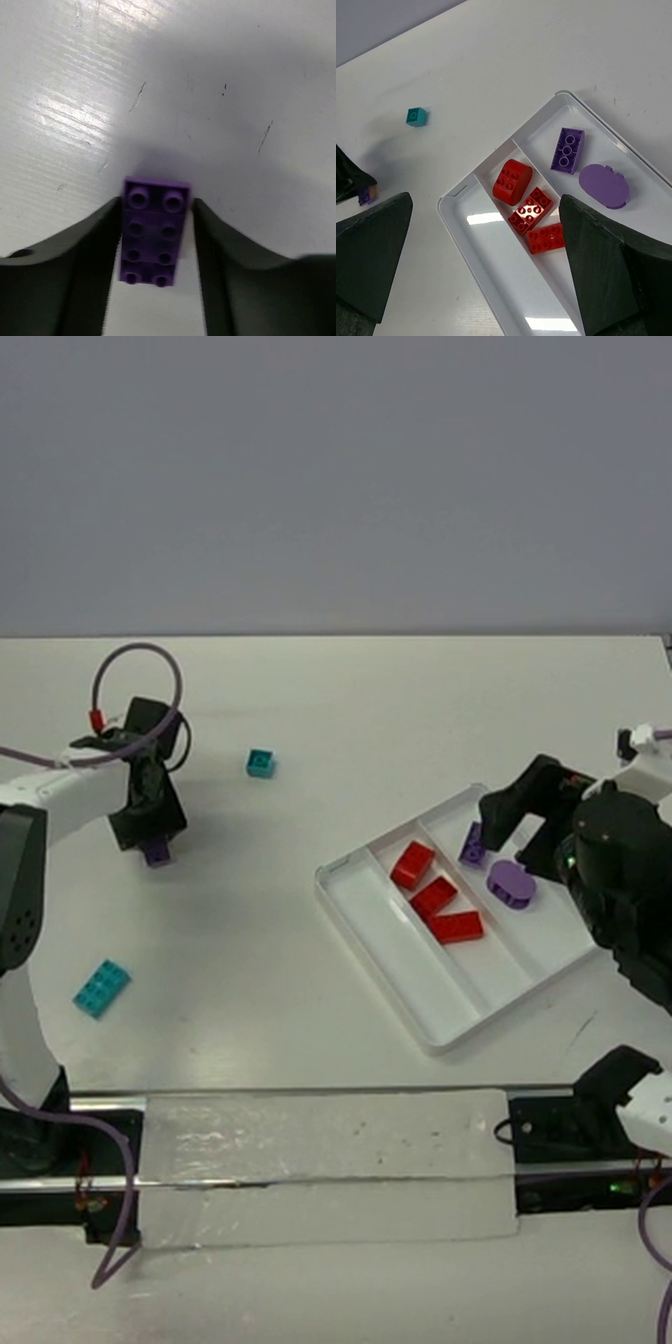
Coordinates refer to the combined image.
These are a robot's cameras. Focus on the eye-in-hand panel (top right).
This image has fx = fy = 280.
<question>What's the camera depth reading for the white tray at <495, 280>? A rough figure will do.</question>
<answer>40 centimetres</answer>
<question>From the camera, how far is the spot at <525, 37>? A rough figure will do.</question>
<answer>49 centimetres</answer>
<question>depth of the purple brick at <567, 150>
A rough figure will do.</question>
<answer>39 centimetres</answer>
<question>Measure the straight-line distance from the white tray at <495, 280> to the spot at <411, 258>. A rough figure will do.</question>
<answer>17 centimetres</answer>
<question>Let me know the depth of the spot at <623, 131>. A rough figure will do.</question>
<answer>38 centimetres</answer>
<question>farther from camera: the spot at <463, 149> than the spot at <400, 241>? Write 1 for yes and 0 for no.</question>
<answer>1</answer>
<question>What distance separates the purple brick at <567, 150> from the spot at <463, 149>? A rough figure will do.</question>
<answer>19 centimetres</answer>
